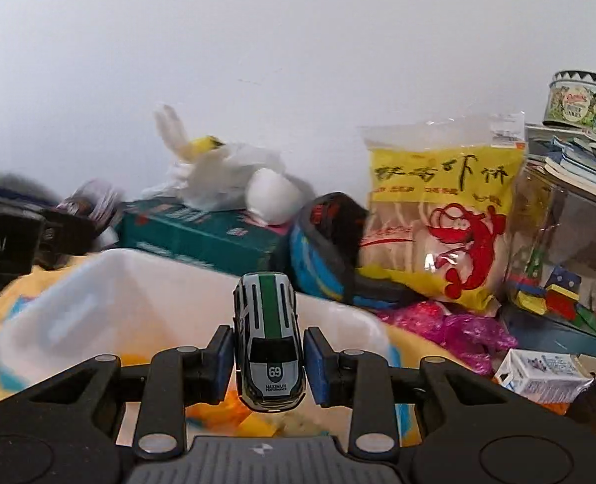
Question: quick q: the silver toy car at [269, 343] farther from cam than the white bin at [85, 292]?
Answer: No.

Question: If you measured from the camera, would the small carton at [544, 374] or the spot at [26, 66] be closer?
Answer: small carton at [544, 374]

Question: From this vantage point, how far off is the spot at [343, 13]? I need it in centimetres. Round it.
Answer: 54

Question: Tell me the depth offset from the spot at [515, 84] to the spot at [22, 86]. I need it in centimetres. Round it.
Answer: 21

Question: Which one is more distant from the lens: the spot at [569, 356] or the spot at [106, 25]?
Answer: spot at [106, 25]

